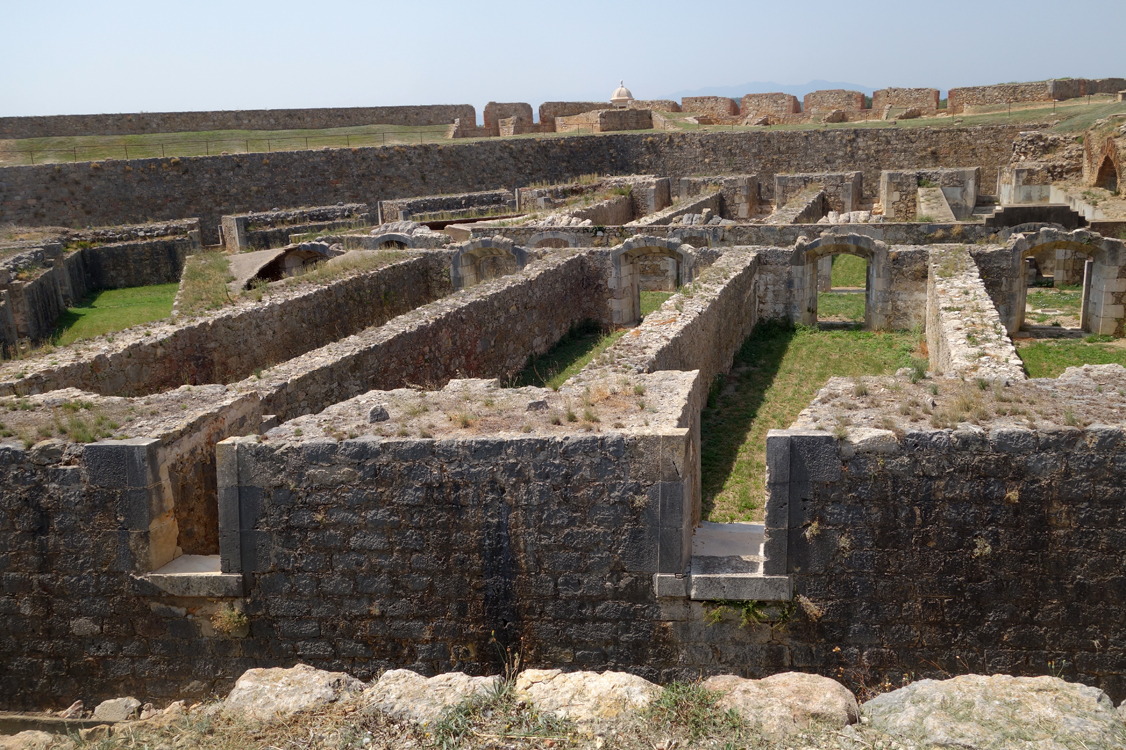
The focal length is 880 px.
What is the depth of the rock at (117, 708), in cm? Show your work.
Opposite edges: (93, 710), (141, 705)
Physical span ≈ 34.6 cm
Apparent span = √((141 − 93)² + (710 − 705)²) = 48 px
Distance = focal length × physical span ÷ apparent span = 880 × 34.6 ÷ 48 = 634.3 cm
